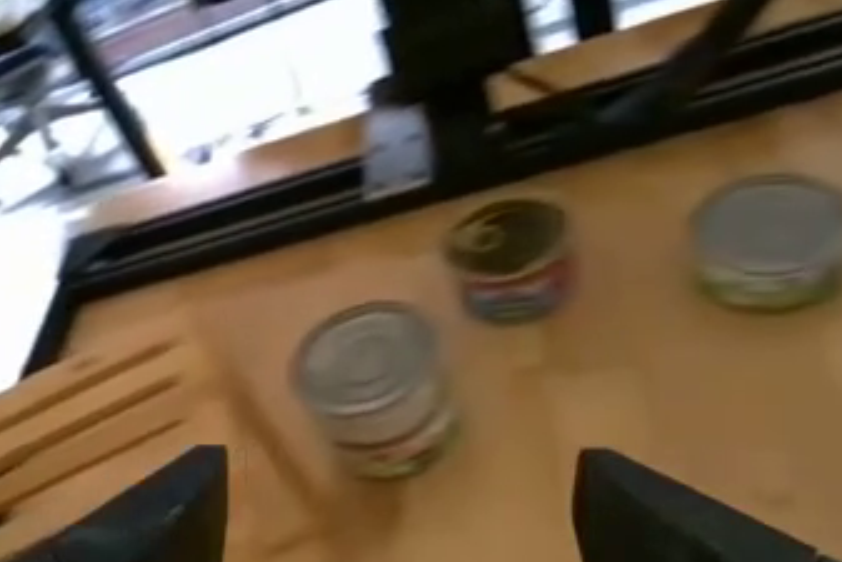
Would the smooth grey lid @ (366, 355) make it through a 14 centimetres-wide passage? Yes or no?

yes

The smooth grey lid @ (366, 355) — depth? Roughly is fine. Say it as you would aloud.

forty-five centimetres

